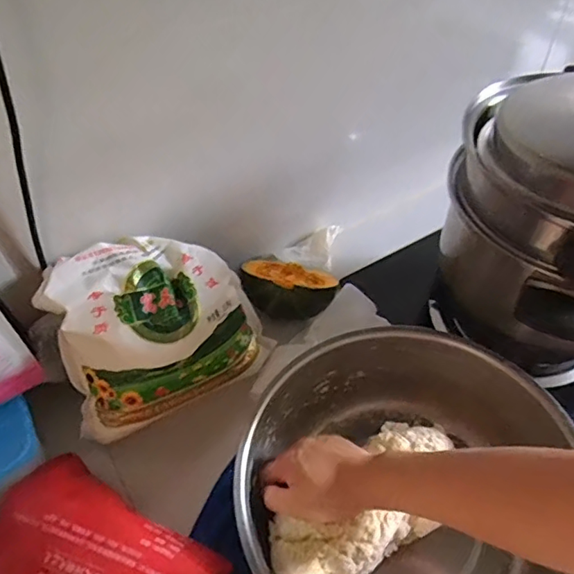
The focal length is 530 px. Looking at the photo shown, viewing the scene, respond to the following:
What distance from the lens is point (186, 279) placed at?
547 millimetres

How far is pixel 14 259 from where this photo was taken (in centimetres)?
52.8

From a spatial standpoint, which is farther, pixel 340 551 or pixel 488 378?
pixel 488 378

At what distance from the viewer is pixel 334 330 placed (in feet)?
2.15

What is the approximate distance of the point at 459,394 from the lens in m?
0.57

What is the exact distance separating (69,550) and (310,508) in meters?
0.20

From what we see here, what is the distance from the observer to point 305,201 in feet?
4.49

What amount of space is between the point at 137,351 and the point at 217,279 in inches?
4.35

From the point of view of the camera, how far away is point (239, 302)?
1.948ft

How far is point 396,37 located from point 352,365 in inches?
36.84

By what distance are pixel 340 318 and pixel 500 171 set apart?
10.43 inches

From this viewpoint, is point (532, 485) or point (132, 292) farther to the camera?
point (132, 292)

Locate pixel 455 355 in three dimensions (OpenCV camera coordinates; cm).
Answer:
(17.4, 7.1, 55.0)

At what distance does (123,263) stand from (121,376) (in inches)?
4.46

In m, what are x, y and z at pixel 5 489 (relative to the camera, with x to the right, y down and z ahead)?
(-0.256, 0.184, 0.485)

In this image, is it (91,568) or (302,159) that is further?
(302,159)

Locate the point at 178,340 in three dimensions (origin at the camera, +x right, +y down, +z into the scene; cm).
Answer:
(-10.6, 5.2, 52.1)

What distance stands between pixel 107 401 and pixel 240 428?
15.0 cm

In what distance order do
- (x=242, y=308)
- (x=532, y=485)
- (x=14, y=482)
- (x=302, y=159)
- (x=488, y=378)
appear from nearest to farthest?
(x=532, y=485) < (x=14, y=482) < (x=488, y=378) < (x=242, y=308) < (x=302, y=159)

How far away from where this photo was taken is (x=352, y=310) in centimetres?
67.1

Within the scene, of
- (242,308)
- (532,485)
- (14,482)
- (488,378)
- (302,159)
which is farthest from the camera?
(302,159)

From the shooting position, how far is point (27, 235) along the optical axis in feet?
1.71

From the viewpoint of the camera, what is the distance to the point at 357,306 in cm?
67.3
